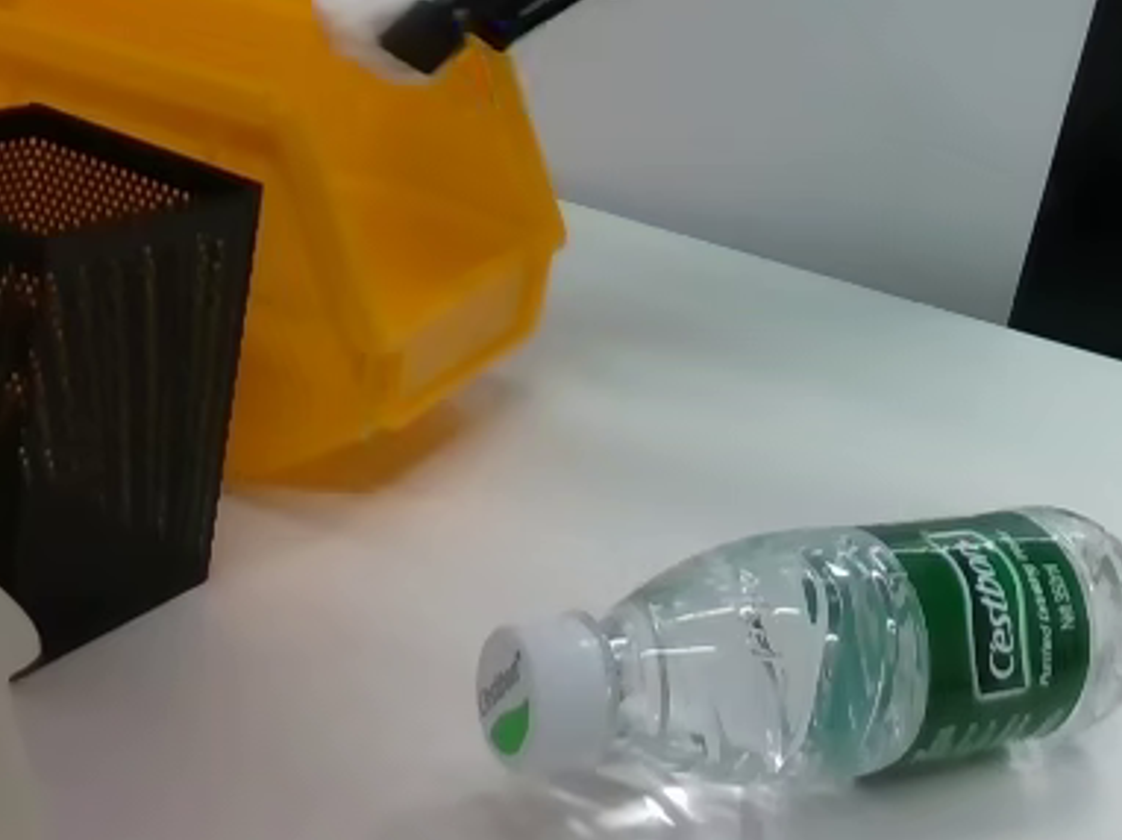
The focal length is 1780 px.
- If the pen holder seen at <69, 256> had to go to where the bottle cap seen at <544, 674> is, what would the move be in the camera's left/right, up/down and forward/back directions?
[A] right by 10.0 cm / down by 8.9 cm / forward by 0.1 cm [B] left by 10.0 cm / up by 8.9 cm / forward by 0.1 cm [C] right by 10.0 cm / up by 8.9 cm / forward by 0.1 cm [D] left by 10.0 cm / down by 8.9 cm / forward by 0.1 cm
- [A]
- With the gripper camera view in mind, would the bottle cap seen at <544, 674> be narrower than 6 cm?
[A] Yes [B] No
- [A]
